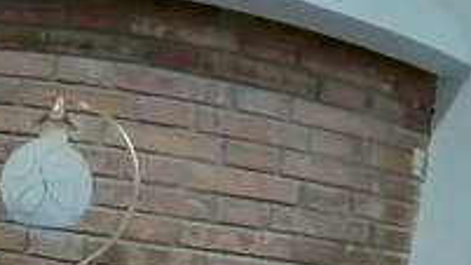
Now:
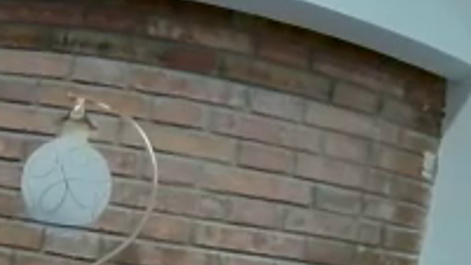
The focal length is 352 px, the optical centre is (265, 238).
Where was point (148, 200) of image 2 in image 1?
[131, 200]
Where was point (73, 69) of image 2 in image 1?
[57, 69]
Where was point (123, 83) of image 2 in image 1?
[107, 82]
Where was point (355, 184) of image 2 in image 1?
[343, 182]
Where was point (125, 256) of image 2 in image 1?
[108, 258]
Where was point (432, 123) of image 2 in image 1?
[421, 120]
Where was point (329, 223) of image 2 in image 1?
[317, 223]
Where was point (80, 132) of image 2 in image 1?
[60, 133]
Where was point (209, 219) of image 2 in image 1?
[195, 219]
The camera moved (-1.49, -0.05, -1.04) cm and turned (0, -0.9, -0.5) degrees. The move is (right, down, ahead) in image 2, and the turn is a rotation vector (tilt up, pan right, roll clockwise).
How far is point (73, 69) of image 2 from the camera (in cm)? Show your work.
In image 1: (57, 69)
Lens distortion: too large to triangulate
Depth ≈ 62.2 cm
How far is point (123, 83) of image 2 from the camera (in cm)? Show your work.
In image 1: (107, 82)
Lens distortion: too large to triangulate
Depth ≈ 64.6 cm
